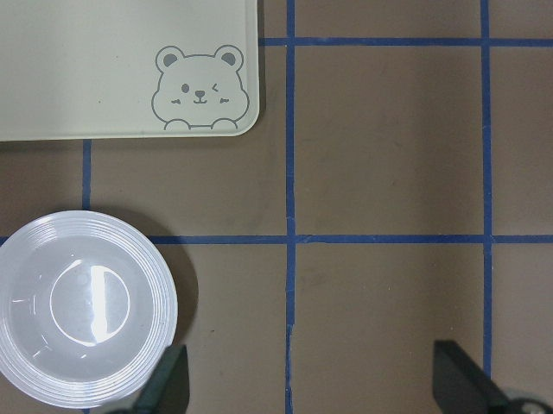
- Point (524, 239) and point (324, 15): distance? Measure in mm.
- 366 mm.
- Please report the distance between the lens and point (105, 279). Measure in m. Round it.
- 0.48 m.
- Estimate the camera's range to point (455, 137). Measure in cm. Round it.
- 49 cm.
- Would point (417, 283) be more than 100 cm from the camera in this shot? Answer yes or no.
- No.
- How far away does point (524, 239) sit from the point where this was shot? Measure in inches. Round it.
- 19 in.
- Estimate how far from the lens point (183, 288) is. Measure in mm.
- 486 mm.
